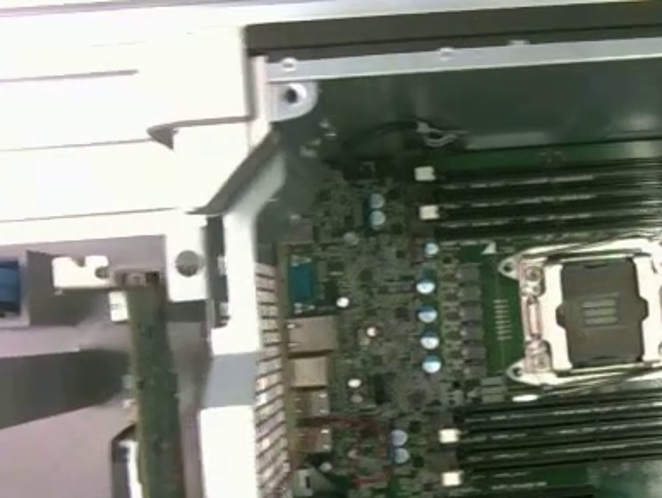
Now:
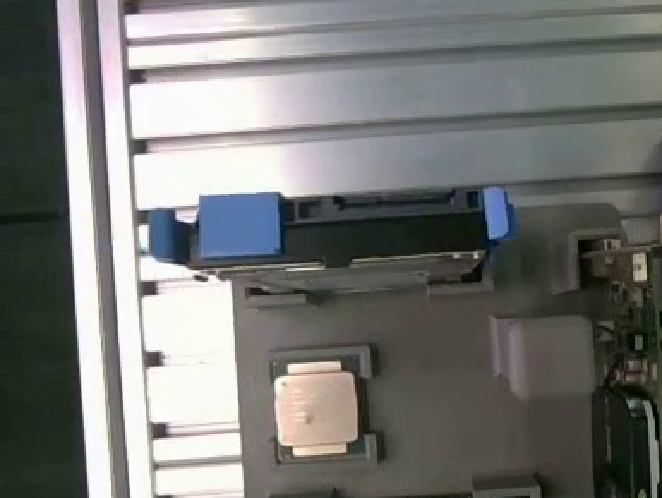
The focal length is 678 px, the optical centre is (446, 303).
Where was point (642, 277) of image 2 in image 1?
[123, 316]
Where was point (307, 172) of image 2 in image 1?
out of view
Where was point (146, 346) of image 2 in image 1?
out of view
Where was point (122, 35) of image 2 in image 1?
out of view
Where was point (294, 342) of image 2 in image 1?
out of view
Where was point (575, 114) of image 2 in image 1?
hidden
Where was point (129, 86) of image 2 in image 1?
out of view
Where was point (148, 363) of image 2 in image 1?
out of view
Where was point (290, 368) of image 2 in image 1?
out of view
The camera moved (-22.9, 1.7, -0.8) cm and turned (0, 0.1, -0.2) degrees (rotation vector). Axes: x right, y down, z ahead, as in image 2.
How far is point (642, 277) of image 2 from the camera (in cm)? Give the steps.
Same point in image 1: (123, 316)
Lens distortion: small
Without the rotation = (123, 316) rotated by (0, -0.1, 0.2) degrees = (122, 315)
Shift in x = 122 − 642 = -520 px
Pixels from centre = 122 − 446 = -324 px
Depth = (focal length × move right − pixels from centre × move ahead) ÷ shift = (678 × (-22.9) − (-324) × (-0.8)) ÷ (-520) = (-15526.2 − 259.2) ÷ (-520) = -15785.4 ÷ (-520) = 30.4 cm
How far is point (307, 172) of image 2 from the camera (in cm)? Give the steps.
Same point in image 1: out of view, so can't triangulate
Depth ≈ 38.0 cm
